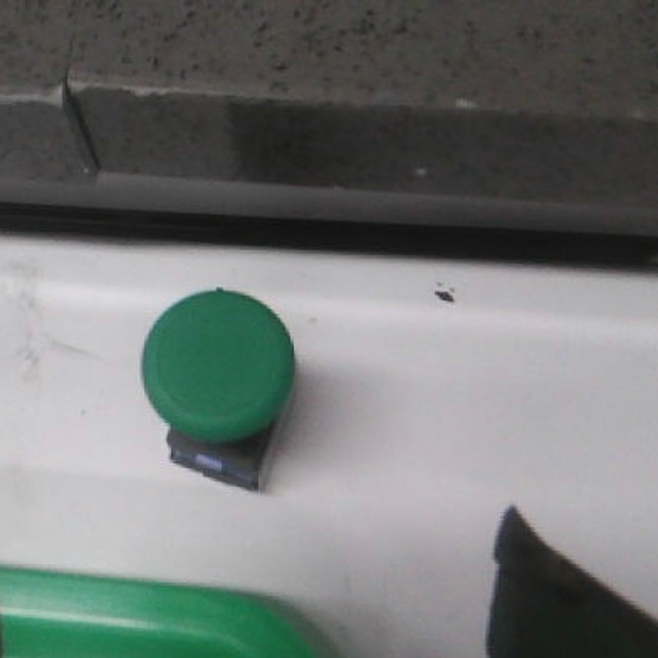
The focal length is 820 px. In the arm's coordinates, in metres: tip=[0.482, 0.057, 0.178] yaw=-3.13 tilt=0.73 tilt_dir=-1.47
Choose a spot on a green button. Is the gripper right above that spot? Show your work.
Green button: at (217, 368)
Spot straight below the gripper: (276, 652)
Gap right in the picture ≈ -0.010 m
Gap up in the picture ≈ 0.064 m
Picture right, in the arm's axes = (cos(yaw), sin(yaw)) = (cos(-3.13), sin(-3.13)) = (-1.000, -0.012)
Picture up, in the arm's axes = (-sin(yaw), cos(yaw)) = (0.012, -1.000)
Move = gap right × picture right + gap up × picture up = -0.010 × (-1.000, -0.012) + 0.064 × (0.012, -1.000) = (0.011, -0.064) m
Goal = tip + move = (0.482, 0.057) + (0.011, -0.064) = (0.493, -0.007) m
Distance to move = √(0.011² + (-0.064)²) = 0.065 m
Lined up (within 0.02 m)? 0.065 ≥ 0.02, so no
